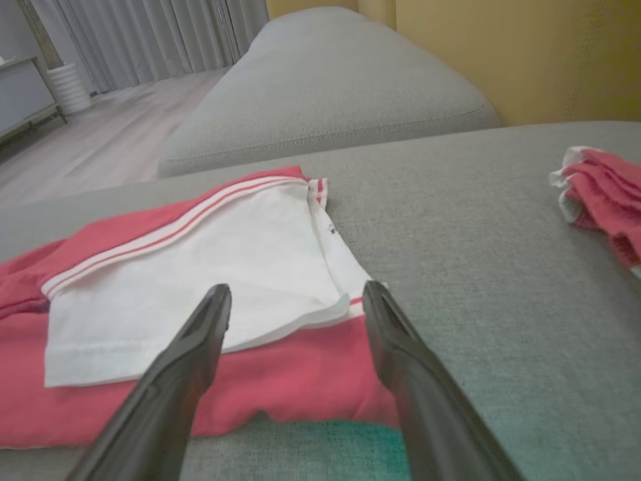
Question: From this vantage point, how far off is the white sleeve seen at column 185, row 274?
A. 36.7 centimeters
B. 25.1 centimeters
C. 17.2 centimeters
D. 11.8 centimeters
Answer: C. 17.2 centimeters

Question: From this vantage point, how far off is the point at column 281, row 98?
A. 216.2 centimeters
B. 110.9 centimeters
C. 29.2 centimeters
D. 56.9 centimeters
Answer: D. 56.9 centimeters

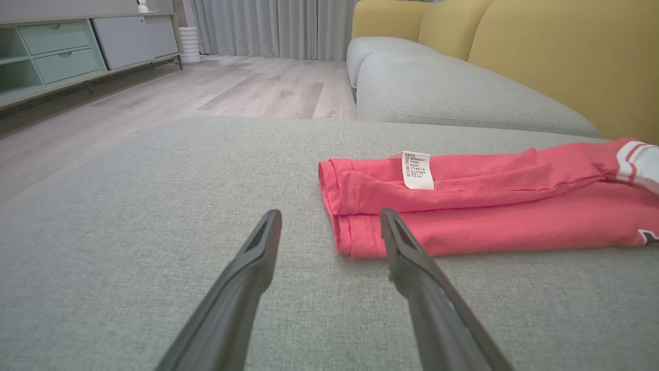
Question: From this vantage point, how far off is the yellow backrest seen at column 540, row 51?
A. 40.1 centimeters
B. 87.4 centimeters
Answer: B. 87.4 centimeters

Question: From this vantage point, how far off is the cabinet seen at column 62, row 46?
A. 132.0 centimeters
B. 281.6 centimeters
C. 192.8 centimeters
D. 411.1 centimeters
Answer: A. 132.0 centimeters

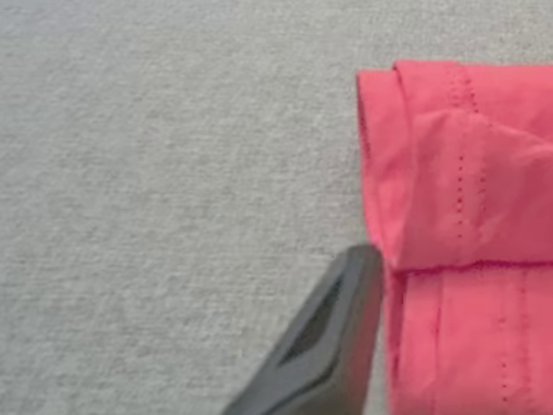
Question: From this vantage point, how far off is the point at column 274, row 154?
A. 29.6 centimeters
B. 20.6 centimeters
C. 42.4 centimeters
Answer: B. 20.6 centimeters

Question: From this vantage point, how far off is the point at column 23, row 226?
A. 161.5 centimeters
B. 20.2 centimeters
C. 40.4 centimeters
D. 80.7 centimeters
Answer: B. 20.2 centimeters

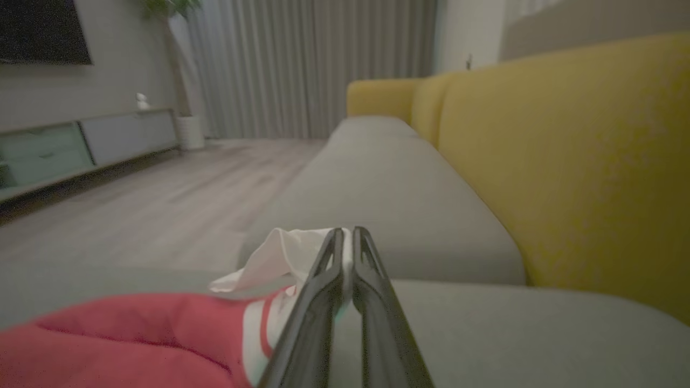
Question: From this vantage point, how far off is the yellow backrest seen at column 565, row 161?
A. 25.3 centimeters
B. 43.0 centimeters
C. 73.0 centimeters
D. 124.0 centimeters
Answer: B. 43.0 centimeters

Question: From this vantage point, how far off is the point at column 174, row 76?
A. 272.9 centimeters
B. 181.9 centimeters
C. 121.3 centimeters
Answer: A. 272.9 centimeters

